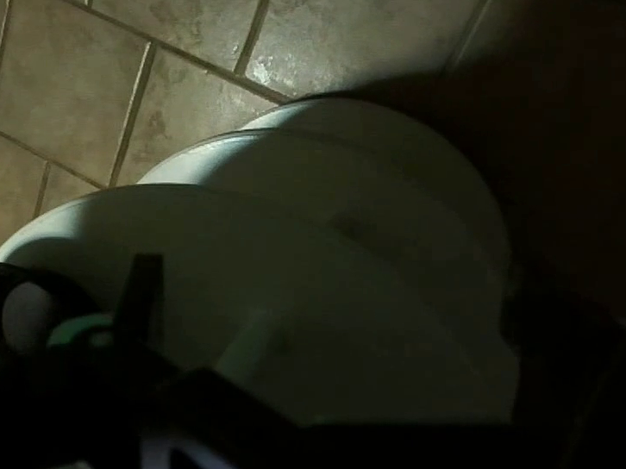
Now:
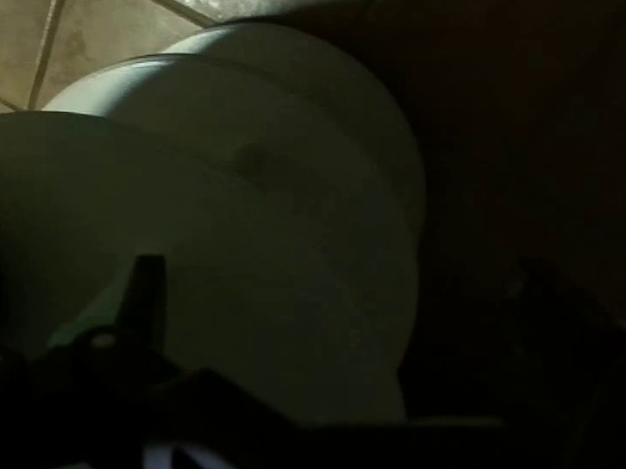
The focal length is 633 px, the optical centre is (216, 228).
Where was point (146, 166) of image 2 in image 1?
[260, 231]
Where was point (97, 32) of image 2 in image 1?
[176, 112]
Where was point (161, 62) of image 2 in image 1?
[251, 136]
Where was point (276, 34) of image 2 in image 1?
[352, 108]
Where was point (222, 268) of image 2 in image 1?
[334, 329]
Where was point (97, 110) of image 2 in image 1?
[194, 182]
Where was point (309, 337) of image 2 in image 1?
[426, 398]
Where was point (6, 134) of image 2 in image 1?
[125, 204]
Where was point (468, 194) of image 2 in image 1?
[553, 260]
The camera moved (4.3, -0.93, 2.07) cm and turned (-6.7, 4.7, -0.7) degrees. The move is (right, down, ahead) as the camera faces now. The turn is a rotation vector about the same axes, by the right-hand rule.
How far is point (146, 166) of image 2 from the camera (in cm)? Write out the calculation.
Same point in image 1: (260, 231)
Lens distortion: small
With the camera's turn undone = (260, 231) rotated by (6.7, -4.7, 0.7) degrees = (208, 157)
Disparity in x = 208 − 146 = 62 px
Pixels from centre = 208 − 216 = -8 px
Depth = (focal length × move right − pixels from centre × move ahead) / disparity = (633 × 4.3 − (-8) × 2.07) / 62 = (2721.9 − (-16.56)) / 62 = 2738.46 / 62 = 44.2 cm
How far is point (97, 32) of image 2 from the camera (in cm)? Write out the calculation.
Same point in image 1: (176, 112)
Lens distortion: small
With the camera's turn undone = (176, 112) rotated by (6.7, -4.7, 0.7) degrees = (123, 31)
Disparity in x = 123 − 97 = 26 px
Pixels from centre = 123 − 216 = -93 px
Depth = (focal length × move right − pixels from centre × move ahead) / disparity = (633 × 4.3 − (-93) × 2.07) / 26 = (2721.9 − (-192.51)) / 26 = 2914.41 / 26 = 112.1 cm
